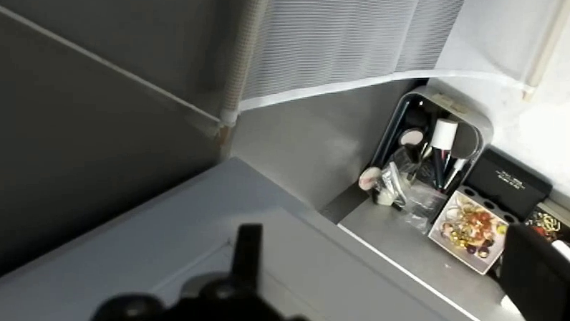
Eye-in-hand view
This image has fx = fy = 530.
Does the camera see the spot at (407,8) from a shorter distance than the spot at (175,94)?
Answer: no
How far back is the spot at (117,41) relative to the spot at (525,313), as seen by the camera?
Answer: About 16.0 centimeters further away.
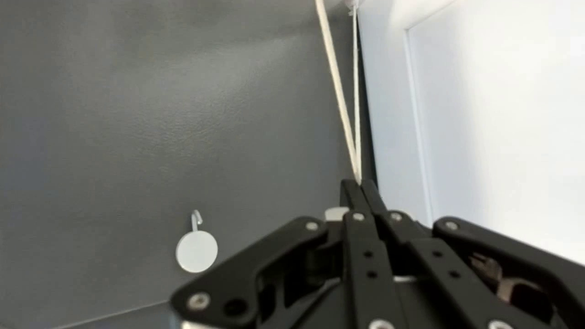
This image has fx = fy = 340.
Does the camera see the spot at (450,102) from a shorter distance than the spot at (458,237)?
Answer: no
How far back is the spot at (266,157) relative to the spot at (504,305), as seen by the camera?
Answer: About 25.1 centimeters further away.
